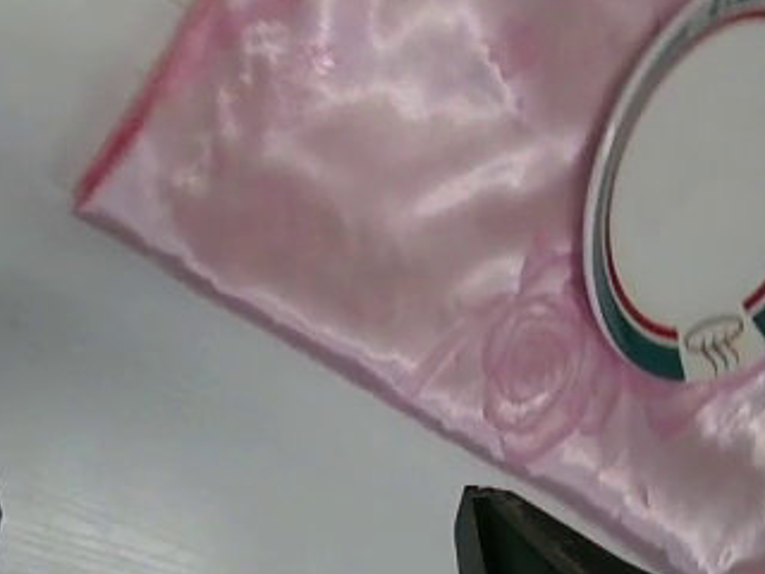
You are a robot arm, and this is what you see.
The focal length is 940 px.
How far is the cloth at (350, 151) displaced sideways from the gripper fingers?
Right by 39 mm
In which direction and by how much should the end effector translate sideways to align with the plate at (744, 149)?
Right by 241 mm
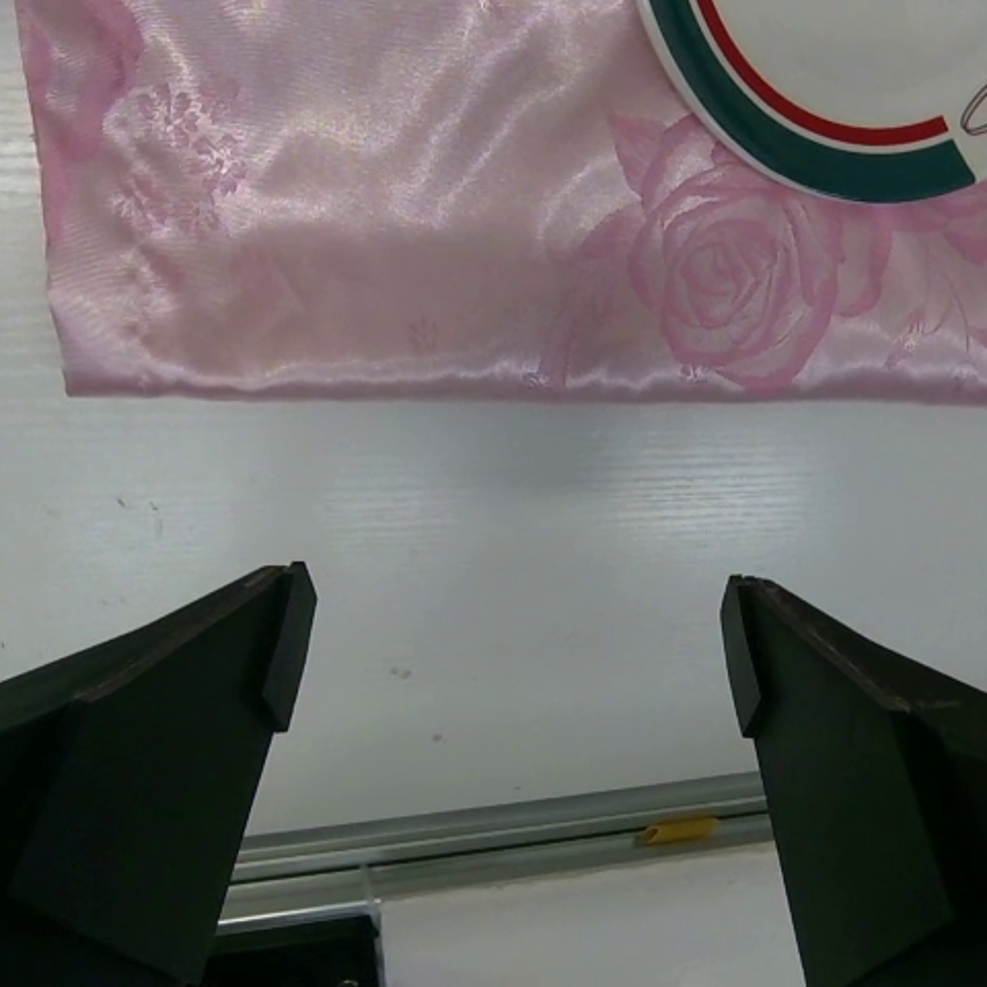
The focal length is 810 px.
How far is the cloth at (309, 196) displaced sideways from the gripper fingers?
Left by 73 mm
In which direction and by how much should the end effector translate sideways to align with the plate at (889, 101)?
Right by 126 mm
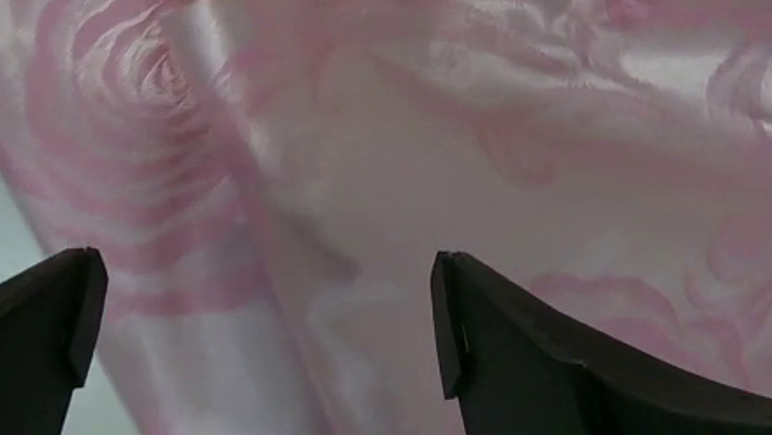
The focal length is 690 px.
How far is the cloth at (285, 29) displaced sideways from the gripper fingers?
Right by 4 mm
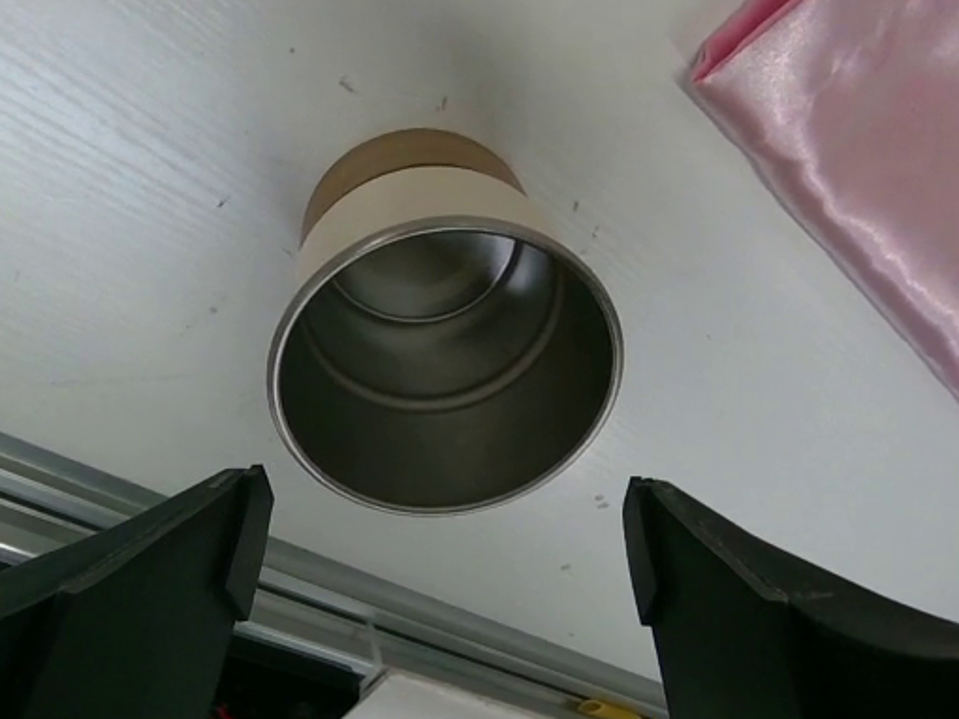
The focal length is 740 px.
How far is the cloth at (892, 85) displaced sideways from the gripper fingers?
Right by 125 mm
